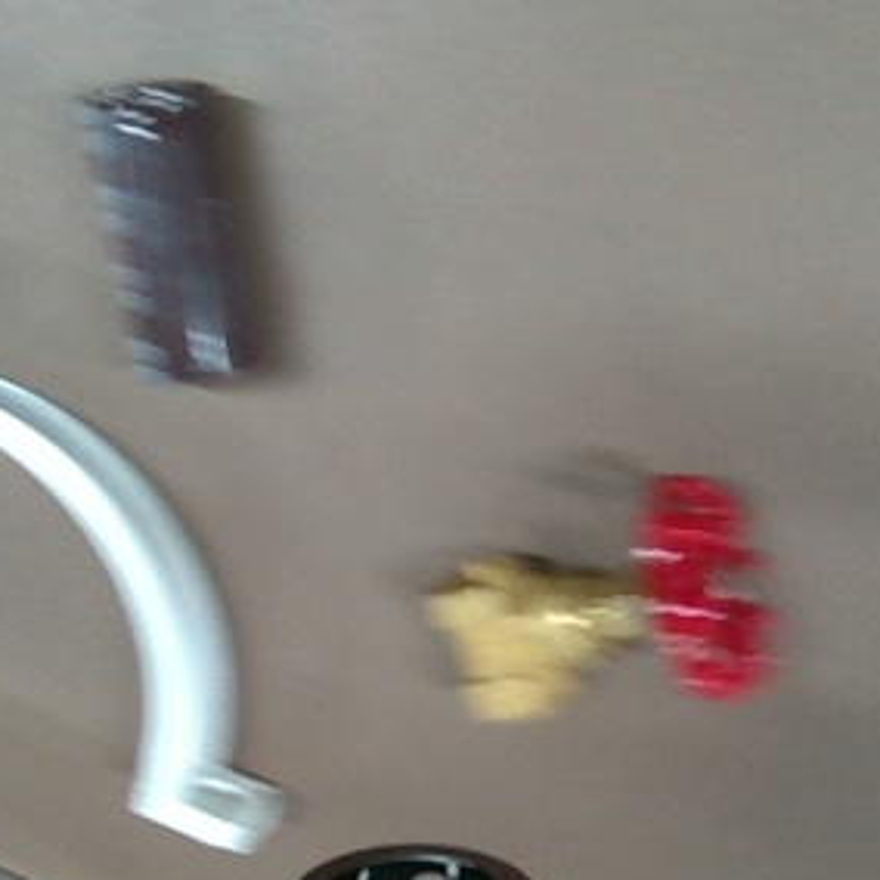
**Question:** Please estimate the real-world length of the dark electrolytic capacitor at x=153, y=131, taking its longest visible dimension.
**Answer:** 6.2 cm.

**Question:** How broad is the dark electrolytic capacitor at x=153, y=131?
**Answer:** 2.7 cm.

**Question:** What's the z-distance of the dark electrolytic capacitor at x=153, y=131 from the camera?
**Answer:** 24.8 cm.

